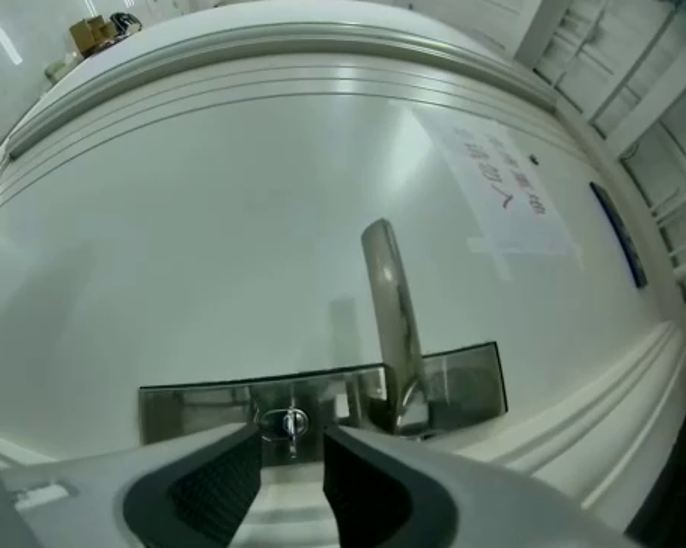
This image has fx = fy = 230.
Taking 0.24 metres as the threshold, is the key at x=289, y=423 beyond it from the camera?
no

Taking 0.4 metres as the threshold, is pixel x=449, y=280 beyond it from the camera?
no

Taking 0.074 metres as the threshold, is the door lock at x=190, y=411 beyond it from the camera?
yes

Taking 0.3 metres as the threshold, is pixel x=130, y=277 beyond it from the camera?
no

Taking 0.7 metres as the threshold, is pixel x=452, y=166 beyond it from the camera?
no

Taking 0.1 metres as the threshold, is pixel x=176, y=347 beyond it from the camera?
yes

